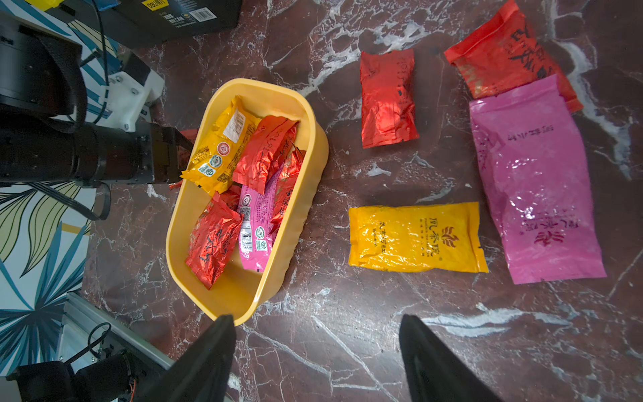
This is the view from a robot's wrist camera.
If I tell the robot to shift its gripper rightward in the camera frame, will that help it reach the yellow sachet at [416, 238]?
yes
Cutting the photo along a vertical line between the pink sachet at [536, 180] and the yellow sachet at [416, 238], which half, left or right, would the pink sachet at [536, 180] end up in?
right
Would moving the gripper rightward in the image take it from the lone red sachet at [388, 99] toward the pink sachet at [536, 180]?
yes
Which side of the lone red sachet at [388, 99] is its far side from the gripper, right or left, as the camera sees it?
right
